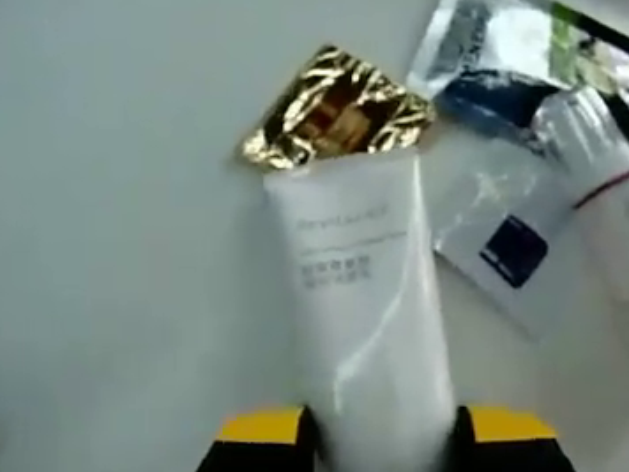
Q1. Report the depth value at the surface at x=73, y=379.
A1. about 0.142 m

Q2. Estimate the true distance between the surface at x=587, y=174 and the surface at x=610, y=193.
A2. about 0.011 m

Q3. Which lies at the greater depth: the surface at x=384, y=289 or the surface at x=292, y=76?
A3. the surface at x=292, y=76

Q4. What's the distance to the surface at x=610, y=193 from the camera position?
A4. about 0.100 m

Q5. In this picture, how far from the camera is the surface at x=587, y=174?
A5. about 0.107 m

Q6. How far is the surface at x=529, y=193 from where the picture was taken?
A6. about 0.130 m

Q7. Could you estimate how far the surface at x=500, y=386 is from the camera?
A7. about 0.114 m

